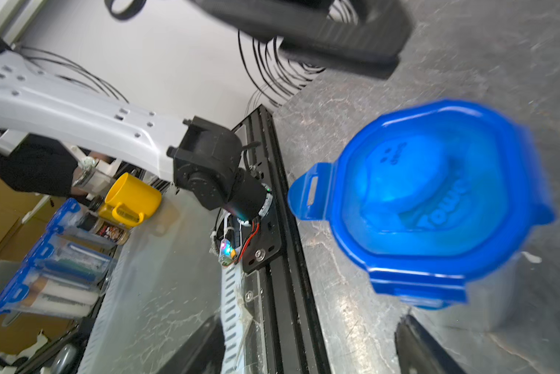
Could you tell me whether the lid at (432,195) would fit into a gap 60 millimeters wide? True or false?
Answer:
False
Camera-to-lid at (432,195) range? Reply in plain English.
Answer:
Approximately 102 millimeters.
